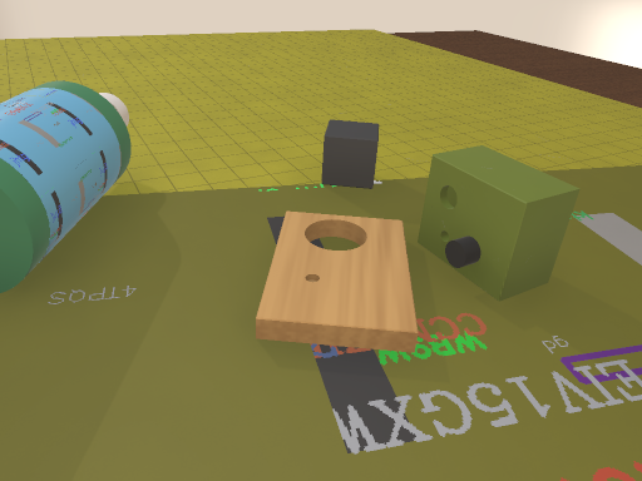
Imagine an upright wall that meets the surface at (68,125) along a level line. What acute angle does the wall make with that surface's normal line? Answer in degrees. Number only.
44
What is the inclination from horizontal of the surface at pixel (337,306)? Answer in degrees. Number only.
0
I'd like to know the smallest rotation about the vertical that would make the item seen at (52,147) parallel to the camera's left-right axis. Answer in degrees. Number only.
88
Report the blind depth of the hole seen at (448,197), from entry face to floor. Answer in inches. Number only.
0.2
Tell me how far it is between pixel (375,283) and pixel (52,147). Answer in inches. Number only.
6.6
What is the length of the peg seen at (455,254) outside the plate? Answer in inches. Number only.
0.4
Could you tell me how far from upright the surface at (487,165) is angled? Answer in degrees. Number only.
90
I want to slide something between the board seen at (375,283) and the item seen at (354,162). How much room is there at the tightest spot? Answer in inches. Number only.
2.5
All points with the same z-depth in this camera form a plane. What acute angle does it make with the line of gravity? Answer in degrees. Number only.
31
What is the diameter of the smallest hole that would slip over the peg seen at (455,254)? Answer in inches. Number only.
0.6
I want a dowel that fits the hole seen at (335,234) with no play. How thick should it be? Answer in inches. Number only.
1.3
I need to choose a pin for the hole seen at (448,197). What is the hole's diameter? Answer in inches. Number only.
0.5
